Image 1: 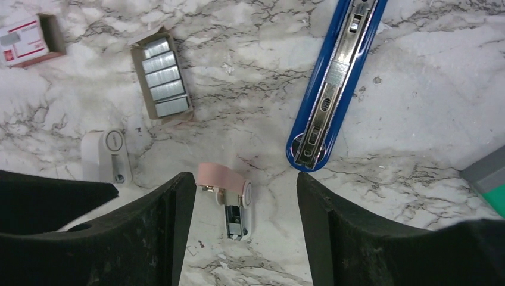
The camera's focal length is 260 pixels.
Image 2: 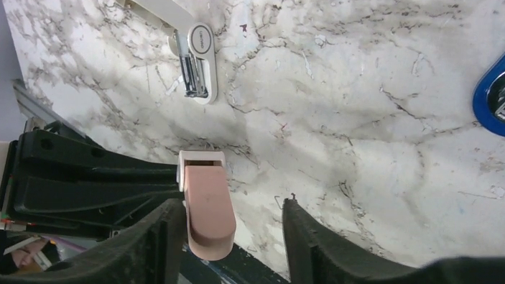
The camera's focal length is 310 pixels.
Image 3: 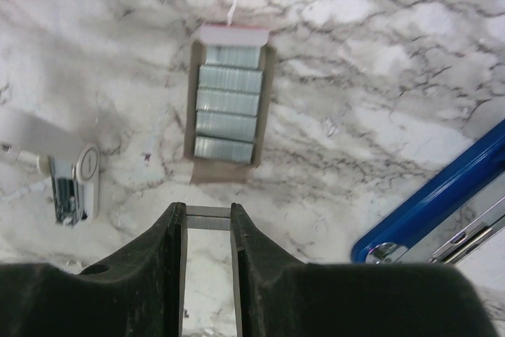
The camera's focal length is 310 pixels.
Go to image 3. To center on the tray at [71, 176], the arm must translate left.
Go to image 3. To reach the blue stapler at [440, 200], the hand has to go right.
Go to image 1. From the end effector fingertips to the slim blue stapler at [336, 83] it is 91mm.
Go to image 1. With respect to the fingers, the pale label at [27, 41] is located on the left.
